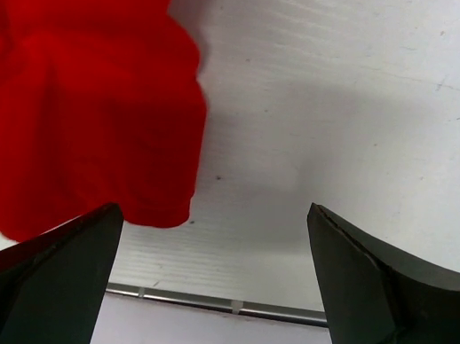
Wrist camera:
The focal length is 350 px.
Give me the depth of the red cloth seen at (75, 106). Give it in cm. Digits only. 14.0
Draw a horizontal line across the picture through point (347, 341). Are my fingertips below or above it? above
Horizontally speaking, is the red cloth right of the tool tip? no
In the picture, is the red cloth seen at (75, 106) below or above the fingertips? above
